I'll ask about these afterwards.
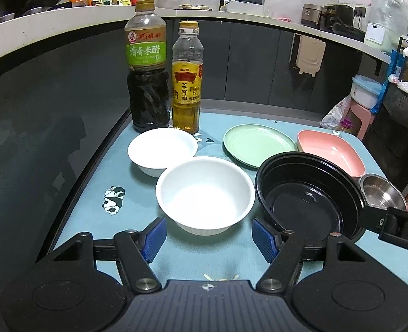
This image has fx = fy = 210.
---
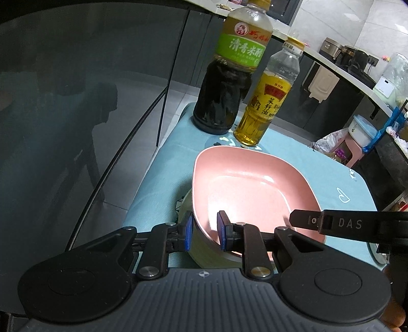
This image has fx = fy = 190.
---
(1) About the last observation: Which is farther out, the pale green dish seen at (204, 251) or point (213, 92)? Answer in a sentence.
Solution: That would be point (213, 92).
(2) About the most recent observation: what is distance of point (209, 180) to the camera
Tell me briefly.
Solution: 195 millimeters.
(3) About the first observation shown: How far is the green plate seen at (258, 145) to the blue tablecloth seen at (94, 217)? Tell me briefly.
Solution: Around 294 millimeters, point to point.
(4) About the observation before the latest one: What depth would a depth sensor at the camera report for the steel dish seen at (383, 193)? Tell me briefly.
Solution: 291 millimeters, roughly.
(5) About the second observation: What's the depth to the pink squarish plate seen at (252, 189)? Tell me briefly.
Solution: Looks like 204 millimeters.
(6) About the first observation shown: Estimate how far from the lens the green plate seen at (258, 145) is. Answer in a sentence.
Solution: It's roughly 379 millimeters from the lens.
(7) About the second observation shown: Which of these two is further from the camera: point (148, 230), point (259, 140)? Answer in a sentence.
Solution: Point (259, 140) is further away.
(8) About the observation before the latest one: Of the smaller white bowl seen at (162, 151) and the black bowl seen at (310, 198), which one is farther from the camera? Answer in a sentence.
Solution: The smaller white bowl sits farther back.
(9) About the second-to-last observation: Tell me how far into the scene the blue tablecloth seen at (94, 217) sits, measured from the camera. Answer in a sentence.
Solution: That's 247 millimeters.
